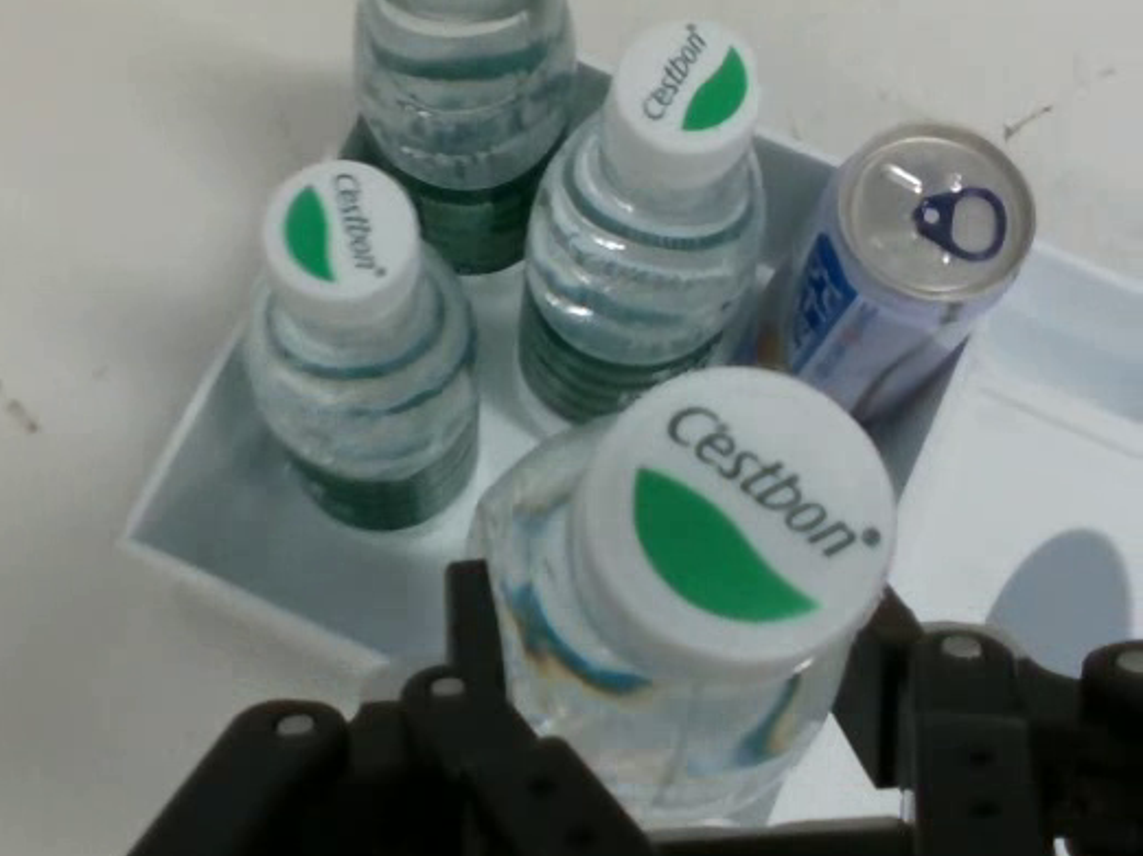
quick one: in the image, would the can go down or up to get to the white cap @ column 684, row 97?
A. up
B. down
A. up
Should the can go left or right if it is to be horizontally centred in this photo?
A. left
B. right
A. left
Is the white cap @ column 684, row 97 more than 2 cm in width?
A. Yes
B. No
A. Yes
